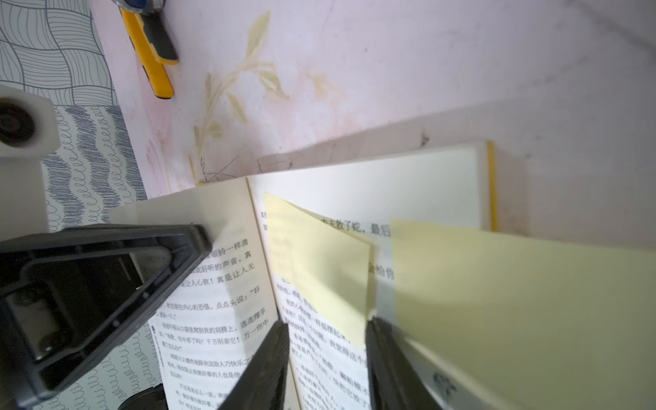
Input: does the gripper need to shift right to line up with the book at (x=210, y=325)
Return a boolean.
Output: False
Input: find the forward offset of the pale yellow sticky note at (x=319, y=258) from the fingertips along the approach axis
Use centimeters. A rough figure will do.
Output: Around 3 centimeters
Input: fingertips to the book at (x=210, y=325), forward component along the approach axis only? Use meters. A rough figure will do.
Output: Around 0.03 meters
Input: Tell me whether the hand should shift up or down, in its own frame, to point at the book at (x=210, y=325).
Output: Down
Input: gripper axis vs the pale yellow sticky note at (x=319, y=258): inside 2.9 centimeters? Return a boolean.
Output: True
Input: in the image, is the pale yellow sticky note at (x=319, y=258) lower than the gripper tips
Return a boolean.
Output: False
